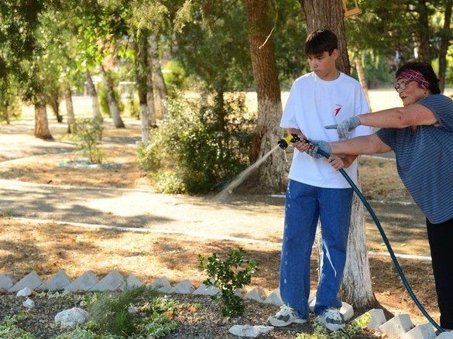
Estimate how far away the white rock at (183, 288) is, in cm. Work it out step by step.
Edges: (172, 289), (195, 289)
Actual size ~ 15.9 cm
Size in pixels = 195 - 172 = 23 px
Focal length ~ 780 px
Depth = focal length * actual size / size in pixels = 780 * 15.9 / 23 = 539.2 cm
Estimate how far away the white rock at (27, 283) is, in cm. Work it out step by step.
Edges: (11, 292), (38, 275)
Actual size ~ 23.0 cm
Size in pixels = sqrt((38 - 11)**2 + (292 - 275)**2) = 32 px
Depth = focal length * actual size / size in pixels = 780 * 23.0 / 32 = 560.6 cm
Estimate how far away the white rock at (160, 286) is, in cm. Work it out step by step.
Edges: (148, 283), (170, 292)
Actual size ~ 16.1 cm
Size in pixels = sqrt((170 - 148)**2 + (292 - 283)**2) = 24 px
Depth = focal length * actual size / size in pixels = 780 * 16.1 / 24 = 523.3 cm
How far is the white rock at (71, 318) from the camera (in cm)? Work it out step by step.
Edges: (54, 322), (88, 313)
Actual size ~ 21.5 cm
Size in pixels = sqrt((88 - 54)**2 + (322 - 313)**2) = 35 px
Depth = focal length * actual size / size in pixels = 780 * 21.5 / 35 = 479.1 cm
